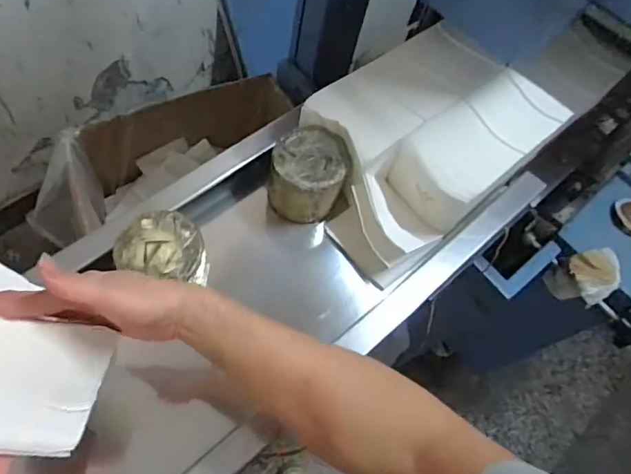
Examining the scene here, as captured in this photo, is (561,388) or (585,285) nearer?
(585,285)

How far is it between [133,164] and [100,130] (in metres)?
0.133

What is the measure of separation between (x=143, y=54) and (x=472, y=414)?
139.6cm

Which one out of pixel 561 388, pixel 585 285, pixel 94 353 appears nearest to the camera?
pixel 94 353

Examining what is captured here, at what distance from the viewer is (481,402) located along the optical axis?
146.9 cm

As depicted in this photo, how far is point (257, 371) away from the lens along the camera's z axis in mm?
409

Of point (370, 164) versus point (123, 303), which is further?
point (370, 164)

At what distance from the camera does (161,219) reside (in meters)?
0.535

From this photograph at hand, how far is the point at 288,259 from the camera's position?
708mm

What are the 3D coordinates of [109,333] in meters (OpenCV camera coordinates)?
(-0.179, 0.083, 0.421)

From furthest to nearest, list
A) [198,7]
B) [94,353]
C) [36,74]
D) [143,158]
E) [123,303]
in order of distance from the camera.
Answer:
[198,7]
[36,74]
[143,158]
[94,353]
[123,303]

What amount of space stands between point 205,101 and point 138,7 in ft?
1.612

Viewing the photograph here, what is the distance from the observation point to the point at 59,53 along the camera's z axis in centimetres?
117.1

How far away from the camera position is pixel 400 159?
0.648 m

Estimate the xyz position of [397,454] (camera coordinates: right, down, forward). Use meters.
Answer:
(0.059, 0.161, 0.395)

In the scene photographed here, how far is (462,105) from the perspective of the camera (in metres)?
0.654

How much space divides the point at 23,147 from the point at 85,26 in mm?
395

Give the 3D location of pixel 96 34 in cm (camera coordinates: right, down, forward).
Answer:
(-57.5, -53.2, 121.3)

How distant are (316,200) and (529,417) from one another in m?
1.194

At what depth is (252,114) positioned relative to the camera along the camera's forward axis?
3.326ft

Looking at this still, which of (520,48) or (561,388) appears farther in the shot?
(561,388)

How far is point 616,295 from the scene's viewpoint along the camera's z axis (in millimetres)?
870

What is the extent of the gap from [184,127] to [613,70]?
745mm
